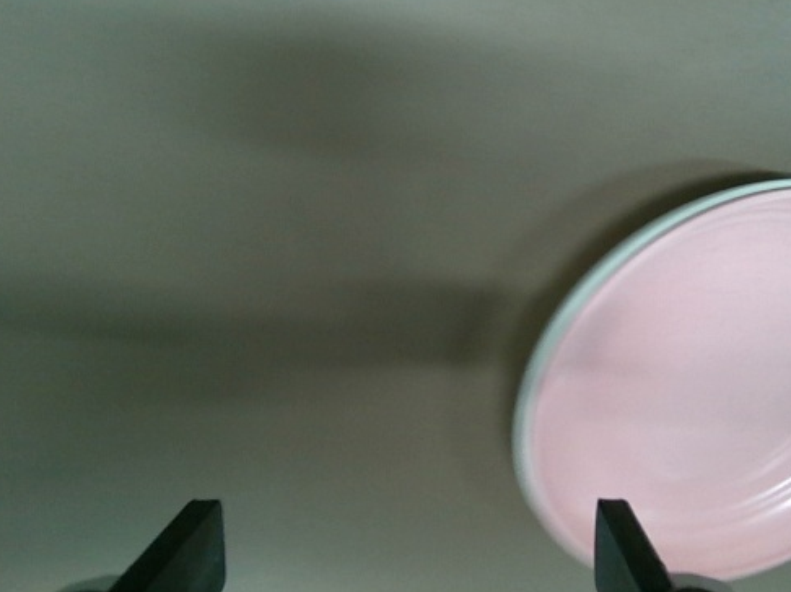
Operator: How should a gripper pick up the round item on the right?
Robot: Grip it gently by its rim and keep it level while lifting.
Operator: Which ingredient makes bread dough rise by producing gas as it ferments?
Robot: Yeast
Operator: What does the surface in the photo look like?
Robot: It is a plain, smooth, greyish surface with soft shadows across it.
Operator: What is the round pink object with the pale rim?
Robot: A plate or shallow dish
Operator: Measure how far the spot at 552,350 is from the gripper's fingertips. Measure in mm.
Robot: 104 mm
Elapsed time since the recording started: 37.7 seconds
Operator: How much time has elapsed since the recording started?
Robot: 37.7 seconds
